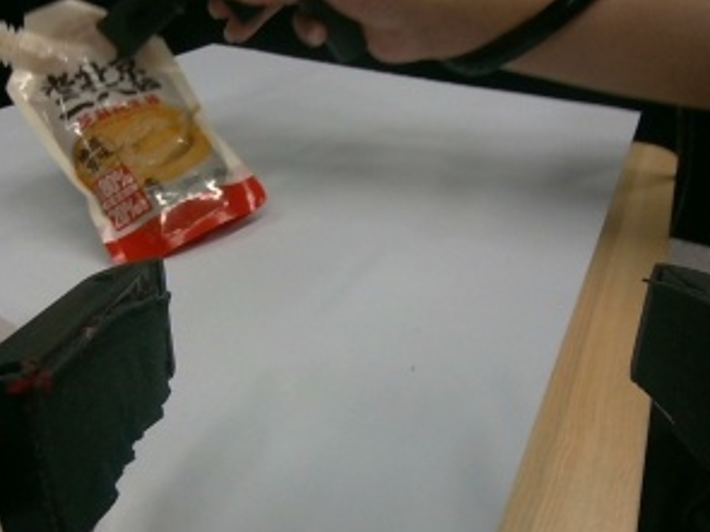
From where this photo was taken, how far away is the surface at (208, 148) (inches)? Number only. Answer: 12.4
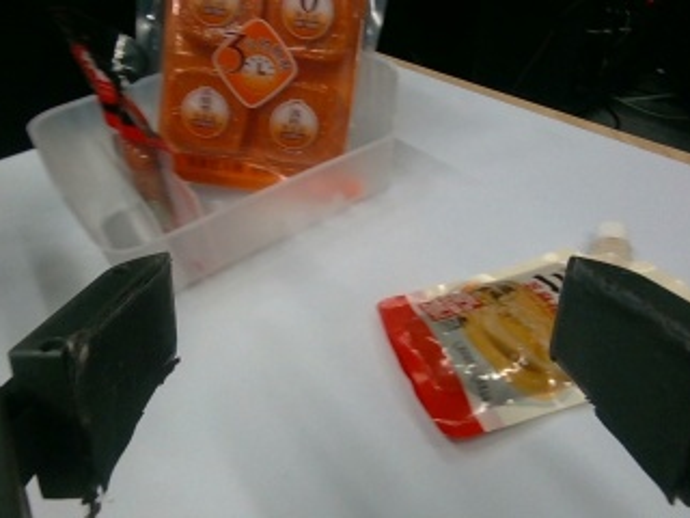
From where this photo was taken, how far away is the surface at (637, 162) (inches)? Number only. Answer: 15.1
